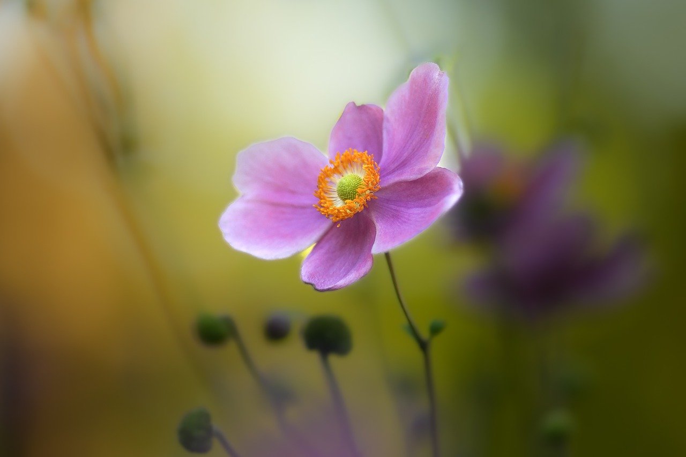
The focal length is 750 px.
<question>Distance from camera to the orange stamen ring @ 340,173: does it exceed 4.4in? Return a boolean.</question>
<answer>True</answer>
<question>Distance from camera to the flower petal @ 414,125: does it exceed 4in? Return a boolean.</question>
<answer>True</answer>
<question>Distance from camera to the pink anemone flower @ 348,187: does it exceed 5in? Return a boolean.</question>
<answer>True</answer>
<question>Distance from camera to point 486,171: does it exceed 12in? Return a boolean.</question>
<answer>False</answer>
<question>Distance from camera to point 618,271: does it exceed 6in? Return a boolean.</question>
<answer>True</answer>
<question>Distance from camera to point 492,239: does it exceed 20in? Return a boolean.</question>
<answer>False</answer>
